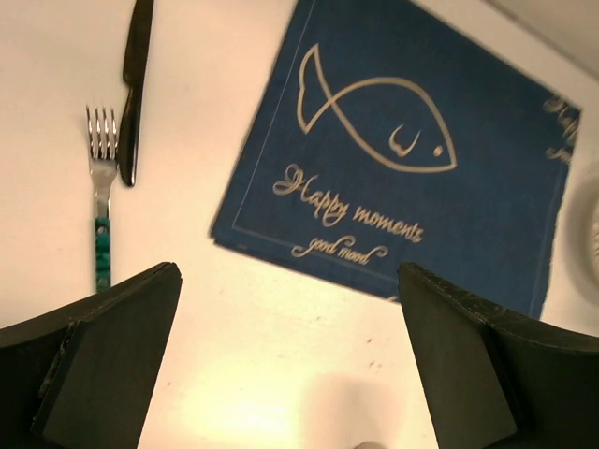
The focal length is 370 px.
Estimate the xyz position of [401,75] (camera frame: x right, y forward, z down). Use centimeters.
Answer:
(12.3, 45.0, -19.1)

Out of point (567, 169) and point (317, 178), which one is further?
point (567, 169)

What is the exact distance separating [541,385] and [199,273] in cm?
33.7

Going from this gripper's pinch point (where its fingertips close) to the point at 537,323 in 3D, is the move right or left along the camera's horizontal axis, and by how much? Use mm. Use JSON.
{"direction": "right", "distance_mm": 60}

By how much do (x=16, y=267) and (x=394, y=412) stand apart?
421 millimetres

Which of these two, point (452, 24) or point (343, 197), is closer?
point (343, 197)

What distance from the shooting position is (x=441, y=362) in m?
0.105

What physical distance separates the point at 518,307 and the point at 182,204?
1.504 ft

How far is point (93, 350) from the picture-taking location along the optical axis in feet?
0.294

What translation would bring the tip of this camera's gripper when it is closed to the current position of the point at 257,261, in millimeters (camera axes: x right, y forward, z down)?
(-41, 236, 17)

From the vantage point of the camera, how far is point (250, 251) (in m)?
0.381

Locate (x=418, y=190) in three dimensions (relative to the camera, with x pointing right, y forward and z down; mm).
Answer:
(145, 454, -49)

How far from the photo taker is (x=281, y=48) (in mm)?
402

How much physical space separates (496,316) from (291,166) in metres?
0.331

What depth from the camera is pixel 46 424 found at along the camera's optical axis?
7.4cm

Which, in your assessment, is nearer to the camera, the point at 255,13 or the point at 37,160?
the point at 37,160

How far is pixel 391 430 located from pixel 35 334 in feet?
1.466

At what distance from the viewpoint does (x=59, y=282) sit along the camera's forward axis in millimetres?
325

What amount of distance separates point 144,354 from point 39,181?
0.287 metres

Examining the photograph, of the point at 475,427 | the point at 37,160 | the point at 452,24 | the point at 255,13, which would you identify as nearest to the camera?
the point at 475,427

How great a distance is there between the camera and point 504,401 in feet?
0.236

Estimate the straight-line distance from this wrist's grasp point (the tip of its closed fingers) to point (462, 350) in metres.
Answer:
0.076

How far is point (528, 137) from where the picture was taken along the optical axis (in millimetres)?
520

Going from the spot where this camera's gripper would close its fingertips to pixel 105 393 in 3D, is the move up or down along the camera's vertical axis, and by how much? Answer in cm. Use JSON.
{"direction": "down", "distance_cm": 2.7}

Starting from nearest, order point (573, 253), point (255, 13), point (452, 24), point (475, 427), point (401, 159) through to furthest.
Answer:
point (475, 427)
point (255, 13)
point (401, 159)
point (452, 24)
point (573, 253)

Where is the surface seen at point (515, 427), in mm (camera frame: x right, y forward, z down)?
(42, 71, 39)

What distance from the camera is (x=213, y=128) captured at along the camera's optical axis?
14.77 inches
